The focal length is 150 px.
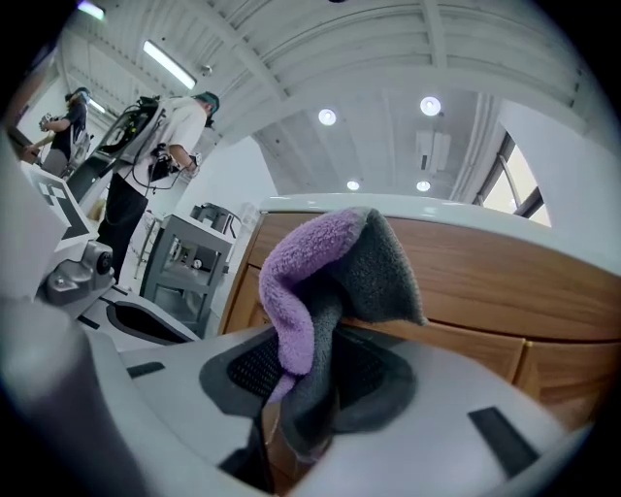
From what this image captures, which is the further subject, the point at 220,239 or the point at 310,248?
the point at 220,239

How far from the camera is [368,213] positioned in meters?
0.06

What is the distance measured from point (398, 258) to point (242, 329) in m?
0.17

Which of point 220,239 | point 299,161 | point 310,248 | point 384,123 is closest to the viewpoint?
point 310,248

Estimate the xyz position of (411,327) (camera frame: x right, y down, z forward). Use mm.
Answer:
(68, 50, 78)

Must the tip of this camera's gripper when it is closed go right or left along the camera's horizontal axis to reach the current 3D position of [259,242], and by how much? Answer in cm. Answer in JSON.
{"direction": "left", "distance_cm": 5.4}

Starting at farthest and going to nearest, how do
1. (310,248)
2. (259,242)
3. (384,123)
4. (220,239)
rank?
(384,123), (220,239), (259,242), (310,248)

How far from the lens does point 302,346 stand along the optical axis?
0.239ft

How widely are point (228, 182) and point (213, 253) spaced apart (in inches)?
73.53

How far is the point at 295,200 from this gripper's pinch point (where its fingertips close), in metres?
0.13

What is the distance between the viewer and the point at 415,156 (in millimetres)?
3296

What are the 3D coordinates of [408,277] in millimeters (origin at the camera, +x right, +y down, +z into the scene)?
(52, 14, 68)

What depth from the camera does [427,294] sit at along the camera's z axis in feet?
0.26

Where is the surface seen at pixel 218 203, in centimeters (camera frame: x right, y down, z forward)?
(-196.3, -103.9, 279.8)

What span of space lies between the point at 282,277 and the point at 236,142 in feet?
10.88

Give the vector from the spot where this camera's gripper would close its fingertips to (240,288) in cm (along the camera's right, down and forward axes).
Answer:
(-7.9, -0.7, 6.2)

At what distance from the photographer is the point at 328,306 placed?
88 millimetres

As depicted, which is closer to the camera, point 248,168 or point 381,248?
point 381,248

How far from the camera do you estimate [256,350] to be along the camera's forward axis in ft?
0.20

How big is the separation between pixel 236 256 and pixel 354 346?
12.601 feet

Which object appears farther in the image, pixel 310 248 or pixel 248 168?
pixel 248 168

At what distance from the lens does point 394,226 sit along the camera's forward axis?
106 millimetres

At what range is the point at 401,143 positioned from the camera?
3135 millimetres

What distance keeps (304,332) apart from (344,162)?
5.63 meters

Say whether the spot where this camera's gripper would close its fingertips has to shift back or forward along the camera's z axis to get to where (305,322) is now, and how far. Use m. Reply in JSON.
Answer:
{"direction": "back", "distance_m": 0.032}

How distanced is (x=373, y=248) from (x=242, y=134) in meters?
3.14

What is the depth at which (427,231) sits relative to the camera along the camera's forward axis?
0.09 metres
